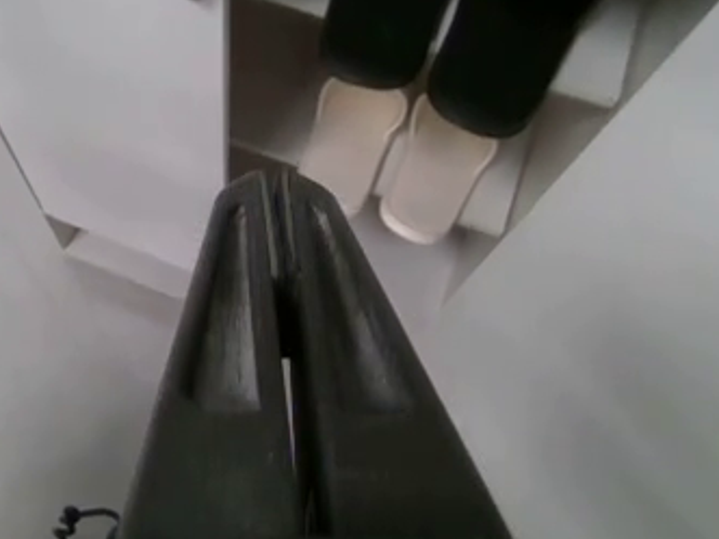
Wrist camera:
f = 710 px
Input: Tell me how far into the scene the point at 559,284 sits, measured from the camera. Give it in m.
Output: About 0.627 metres from the camera.
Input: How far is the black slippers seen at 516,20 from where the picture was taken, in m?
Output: 0.561 metres.
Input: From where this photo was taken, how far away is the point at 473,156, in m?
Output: The depth is 0.791 metres.
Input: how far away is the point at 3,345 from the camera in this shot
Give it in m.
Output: About 1.053 metres.
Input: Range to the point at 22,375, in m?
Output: Close to 1.047 metres.
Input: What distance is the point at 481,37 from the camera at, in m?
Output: Approximately 0.553 metres.
